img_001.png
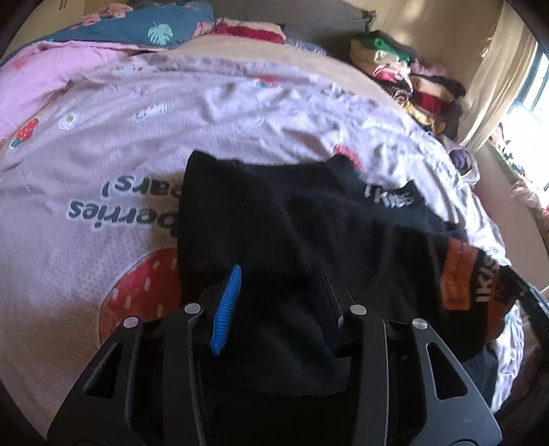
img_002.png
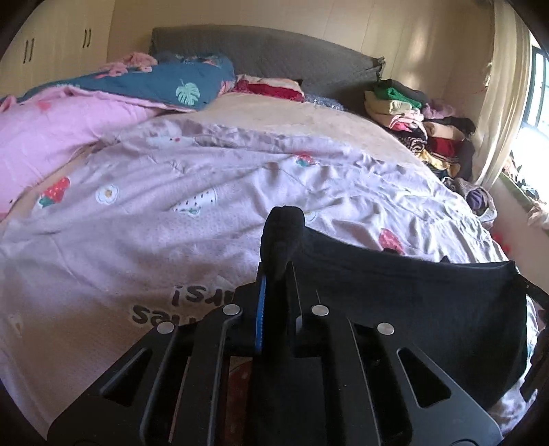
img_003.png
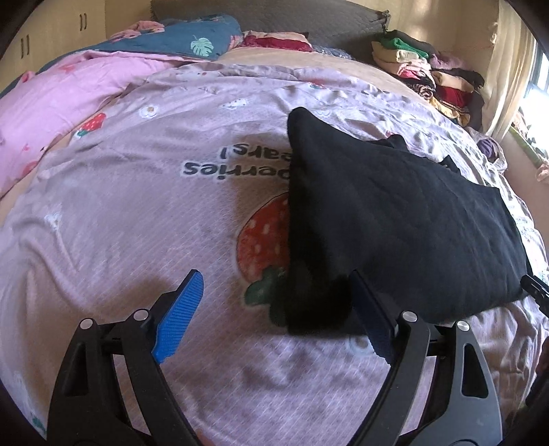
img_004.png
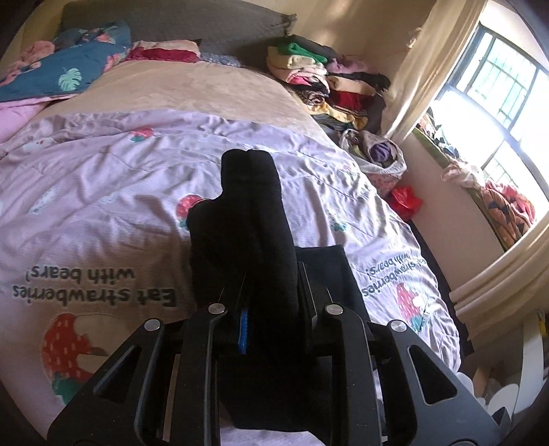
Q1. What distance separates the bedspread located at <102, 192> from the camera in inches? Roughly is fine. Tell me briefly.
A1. Looks like 10 inches.

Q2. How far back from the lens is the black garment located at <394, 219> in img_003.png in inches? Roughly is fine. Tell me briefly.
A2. The camera is 6 inches from the black garment located at <394, 219> in img_003.png.

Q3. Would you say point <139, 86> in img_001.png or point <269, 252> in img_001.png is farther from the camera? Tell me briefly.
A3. The more distant is point <139, 86> in img_001.png.

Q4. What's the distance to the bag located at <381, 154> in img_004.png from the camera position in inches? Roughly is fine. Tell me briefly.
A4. It's about 53 inches away.

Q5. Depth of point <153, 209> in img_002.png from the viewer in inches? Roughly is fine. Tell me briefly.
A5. Point <153, 209> in img_002.png sits about 9 inches away.

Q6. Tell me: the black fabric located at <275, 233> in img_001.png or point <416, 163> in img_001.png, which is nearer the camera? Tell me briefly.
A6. That would be the black fabric located at <275, 233> in img_001.png.

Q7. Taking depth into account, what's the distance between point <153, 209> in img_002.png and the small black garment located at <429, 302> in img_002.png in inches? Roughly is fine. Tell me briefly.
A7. Looks like 13 inches.

